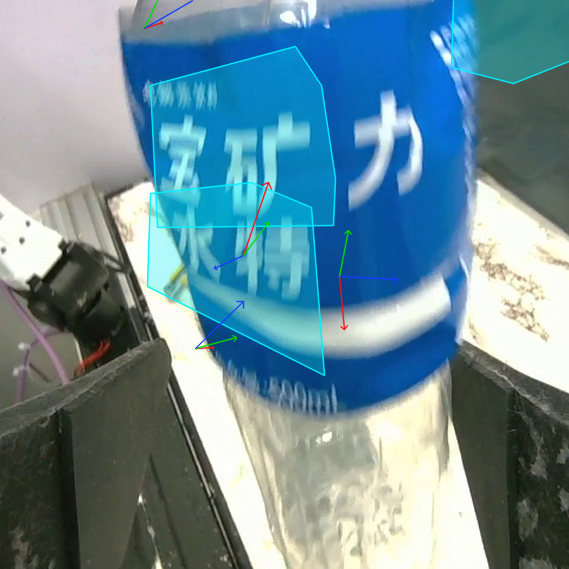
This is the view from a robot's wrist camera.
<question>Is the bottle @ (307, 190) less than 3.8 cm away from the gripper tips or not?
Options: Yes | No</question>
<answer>No</answer>
